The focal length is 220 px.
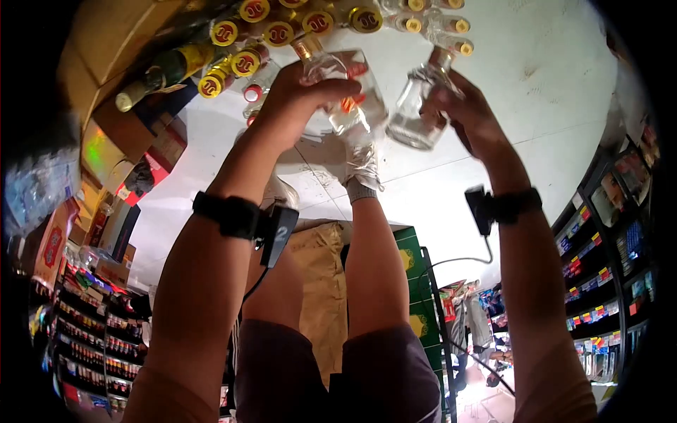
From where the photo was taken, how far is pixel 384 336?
0.304 m

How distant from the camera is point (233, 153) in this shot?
0.625ft

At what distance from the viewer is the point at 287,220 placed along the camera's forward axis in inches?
8.94

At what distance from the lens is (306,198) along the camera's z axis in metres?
0.711

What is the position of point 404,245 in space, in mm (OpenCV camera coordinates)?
(291, 132, 875)

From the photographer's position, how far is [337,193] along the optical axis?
27.88 inches

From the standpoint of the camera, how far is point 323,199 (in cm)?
72.6

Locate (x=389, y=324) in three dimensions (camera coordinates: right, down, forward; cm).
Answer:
(8.9, 17.9, 31.1)

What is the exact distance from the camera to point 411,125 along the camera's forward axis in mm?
244

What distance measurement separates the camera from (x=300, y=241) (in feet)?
2.645

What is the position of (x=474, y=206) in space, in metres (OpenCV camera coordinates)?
(0.193, -0.010, 0.255)

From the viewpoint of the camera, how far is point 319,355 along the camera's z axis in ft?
2.311

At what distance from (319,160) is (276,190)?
0.474ft
